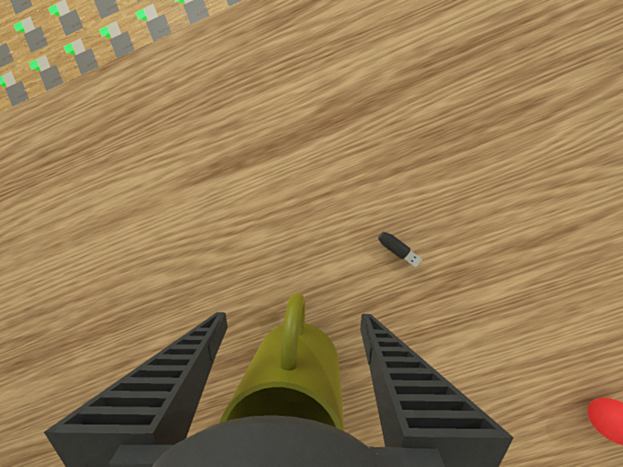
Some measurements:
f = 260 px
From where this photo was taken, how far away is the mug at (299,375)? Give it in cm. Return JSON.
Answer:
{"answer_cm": 14.4}
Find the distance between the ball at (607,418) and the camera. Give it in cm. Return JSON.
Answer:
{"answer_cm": 18.6}
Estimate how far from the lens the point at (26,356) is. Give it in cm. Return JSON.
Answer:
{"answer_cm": 23.4}
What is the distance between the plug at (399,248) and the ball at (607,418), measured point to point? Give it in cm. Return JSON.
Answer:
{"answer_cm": 19.1}
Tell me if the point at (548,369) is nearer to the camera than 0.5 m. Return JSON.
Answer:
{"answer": true}
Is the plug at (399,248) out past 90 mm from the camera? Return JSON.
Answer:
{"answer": true}
